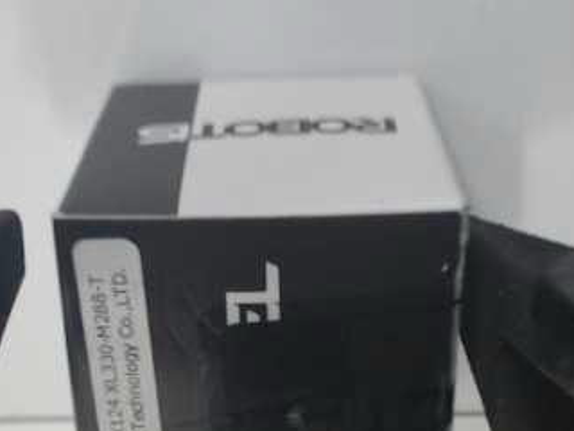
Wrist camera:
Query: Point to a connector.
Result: Connector not found.
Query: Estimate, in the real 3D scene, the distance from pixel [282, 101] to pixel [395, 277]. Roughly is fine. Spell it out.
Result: Four centimetres.
